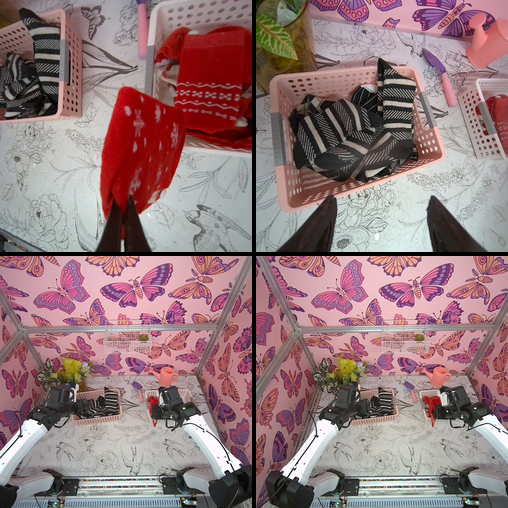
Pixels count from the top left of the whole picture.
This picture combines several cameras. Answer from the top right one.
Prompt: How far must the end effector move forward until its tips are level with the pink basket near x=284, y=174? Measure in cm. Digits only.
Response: 9.0

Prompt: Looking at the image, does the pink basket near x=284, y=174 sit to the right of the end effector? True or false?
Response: false

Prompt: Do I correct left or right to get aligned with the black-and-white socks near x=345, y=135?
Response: left

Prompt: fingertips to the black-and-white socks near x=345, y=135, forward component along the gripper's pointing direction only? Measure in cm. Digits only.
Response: 16.4

